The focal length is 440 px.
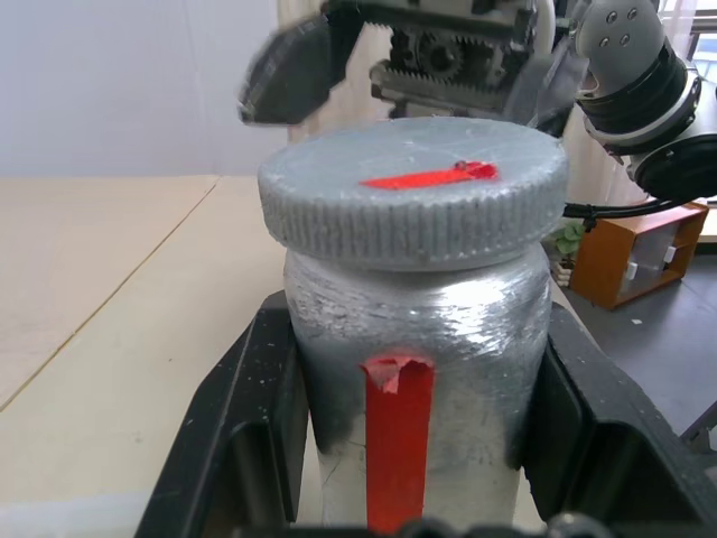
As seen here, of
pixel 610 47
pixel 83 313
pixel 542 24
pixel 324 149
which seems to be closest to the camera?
pixel 324 149

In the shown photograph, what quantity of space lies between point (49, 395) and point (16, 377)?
0.037 m

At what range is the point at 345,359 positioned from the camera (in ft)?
0.213

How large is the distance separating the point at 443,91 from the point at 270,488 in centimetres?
12.9

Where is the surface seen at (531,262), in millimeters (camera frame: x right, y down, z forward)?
(24, -1, 62)

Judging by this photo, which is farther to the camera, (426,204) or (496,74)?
(496,74)

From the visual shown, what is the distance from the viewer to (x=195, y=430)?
0.198ft

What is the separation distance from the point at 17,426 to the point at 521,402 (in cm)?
29.1

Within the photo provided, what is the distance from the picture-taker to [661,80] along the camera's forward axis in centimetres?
25.1

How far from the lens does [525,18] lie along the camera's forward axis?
122 millimetres

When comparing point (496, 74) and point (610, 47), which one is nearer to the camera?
point (496, 74)

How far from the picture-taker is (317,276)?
2.48 inches

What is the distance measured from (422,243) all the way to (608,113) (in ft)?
0.900

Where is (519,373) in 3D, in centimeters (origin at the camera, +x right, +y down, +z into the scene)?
(2.4, 1.5, 6.5)

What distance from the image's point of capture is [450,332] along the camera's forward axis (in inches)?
2.33

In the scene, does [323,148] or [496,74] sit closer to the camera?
[323,148]

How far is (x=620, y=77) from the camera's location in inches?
9.71

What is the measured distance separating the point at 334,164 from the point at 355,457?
0.157 ft

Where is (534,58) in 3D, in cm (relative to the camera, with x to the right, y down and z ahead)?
(5.1, -6.1, 12.6)

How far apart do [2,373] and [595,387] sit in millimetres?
352

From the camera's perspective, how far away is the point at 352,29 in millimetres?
152

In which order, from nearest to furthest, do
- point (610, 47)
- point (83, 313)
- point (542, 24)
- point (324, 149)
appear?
1. point (324, 149)
2. point (542, 24)
3. point (610, 47)
4. point (83, 313)

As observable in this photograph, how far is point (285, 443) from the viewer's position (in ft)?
0.210
